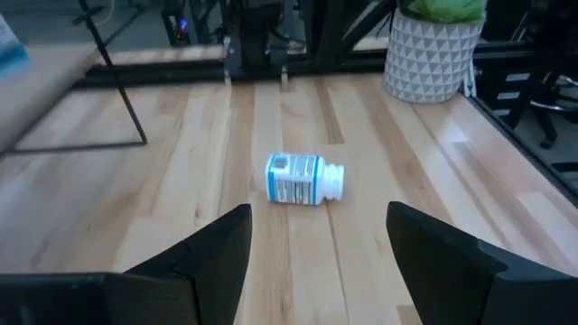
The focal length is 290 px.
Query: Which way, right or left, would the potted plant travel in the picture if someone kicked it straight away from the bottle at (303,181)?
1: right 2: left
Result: 1
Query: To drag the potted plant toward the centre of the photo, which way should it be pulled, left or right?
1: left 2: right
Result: 1
